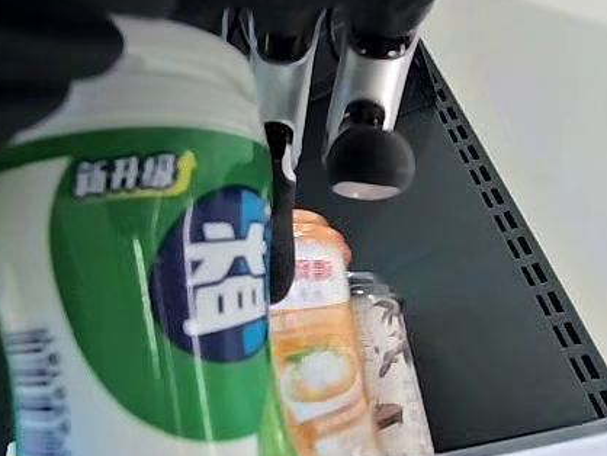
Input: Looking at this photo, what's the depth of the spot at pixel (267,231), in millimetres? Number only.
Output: 79
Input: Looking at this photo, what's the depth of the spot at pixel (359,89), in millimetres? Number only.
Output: 122
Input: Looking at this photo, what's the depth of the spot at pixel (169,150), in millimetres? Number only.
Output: 65
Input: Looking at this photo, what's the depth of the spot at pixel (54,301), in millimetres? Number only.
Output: 61
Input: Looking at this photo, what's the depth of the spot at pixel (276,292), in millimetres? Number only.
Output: 129
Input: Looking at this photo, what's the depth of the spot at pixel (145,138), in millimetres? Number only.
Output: 64
